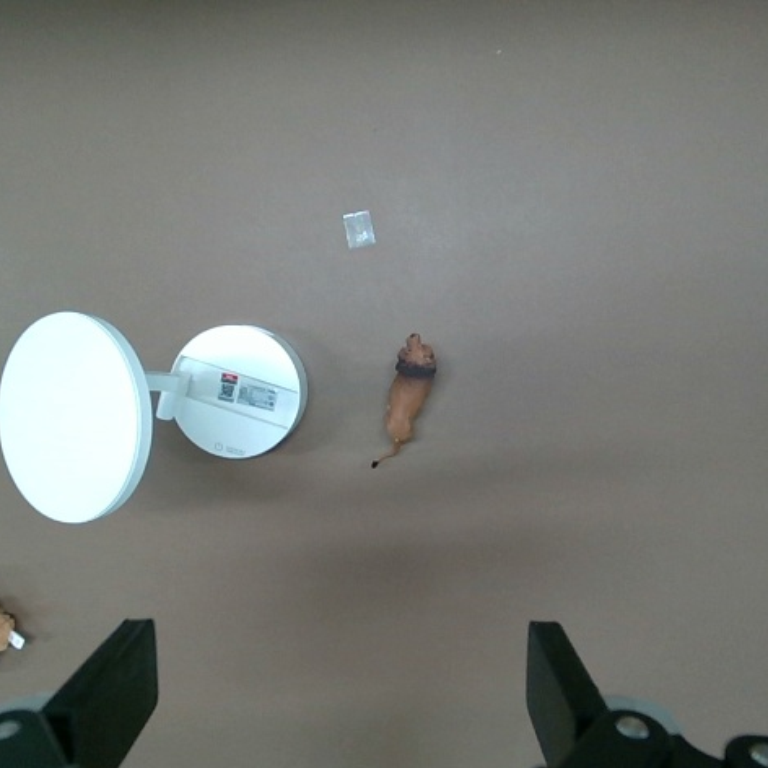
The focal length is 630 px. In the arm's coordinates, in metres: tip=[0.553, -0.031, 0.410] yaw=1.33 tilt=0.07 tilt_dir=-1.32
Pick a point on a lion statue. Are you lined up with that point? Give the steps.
Lion statue: pixel (410, 396)
Going straight down, the gripper lands at: (399, 418)
Gap right in the picture ≈ 0.010 m
Gap up in the picture ≈ 0.020 m
Picture right, in the arm's axes = (cos(yaw), sin(yaw)) = (cos(1.33), sin(1.33)) = (0.238, 0.971)
Picture up, in the arm's axes = (-sin(yaw), cos(yaw)) = (-0.971, 0.238)
Move = gap right × picture right + gap up × picture up = 0.010 × (0.238, 0.971) + 0.020 × (-0.971, 0.238) = (-0.017, 0.014) m
New position = tip + move = (0.553, -0.031) + (-0.017, 0.014) = (0.536, -0.017) m
Distance to move = √((-0.017)² + 0.014²) = 0.022 m
Lined up (within 0.02 m)? 0.022 ≥ 0.02, so no
